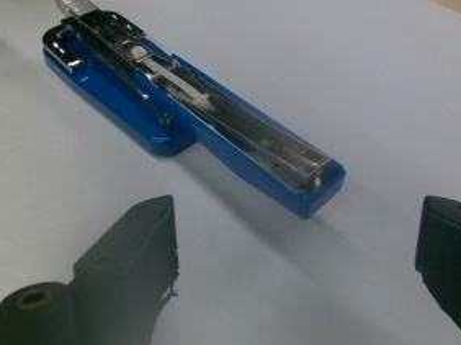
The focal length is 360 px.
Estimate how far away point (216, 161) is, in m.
0.184
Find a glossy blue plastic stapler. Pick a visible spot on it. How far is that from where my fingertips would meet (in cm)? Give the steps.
Where the fingertips would meet: at (292, 214), depth ~ 11.2 cm
Glossy blue plastic stapler: at (156, 95), depth ~ 17.2 cm
Forward = object depth - fingertip depth = 17.2 - 11.2 = 6.0 cm
Right of the fingertips ~ -6.1 cm
Down from the fingertips ~ -5.4 cm
Straight-line distance = sqrt(forward**2 + right**2 + down**2) = sqrt(6.0**2 + (-6.1)**2 + (-5.4)**2) = 10.1 cm
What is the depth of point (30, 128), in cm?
19.6
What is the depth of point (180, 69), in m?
0.177
